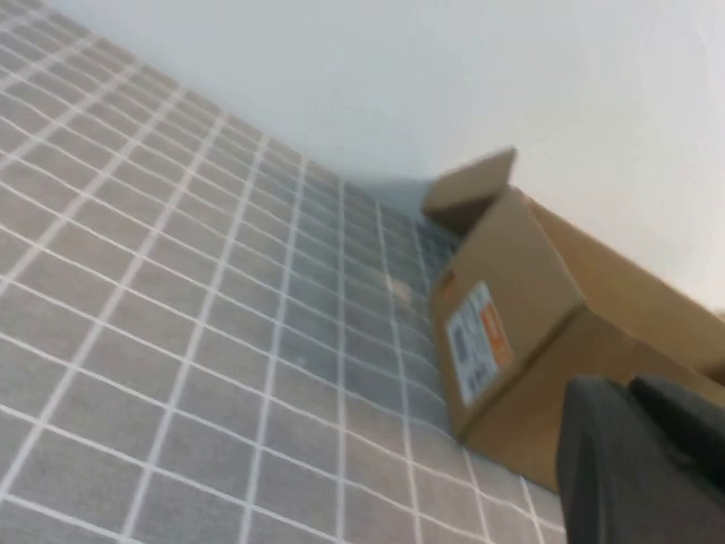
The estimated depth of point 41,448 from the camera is 27.8 cm.
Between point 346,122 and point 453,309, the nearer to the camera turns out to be point 453,309.
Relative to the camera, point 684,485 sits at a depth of 7.6 cm.
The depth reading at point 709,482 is 7.8 cm.
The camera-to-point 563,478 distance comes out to 11.4 cm.
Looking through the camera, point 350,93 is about 73.4 cm away.
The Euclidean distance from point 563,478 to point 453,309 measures 44.1 cm.
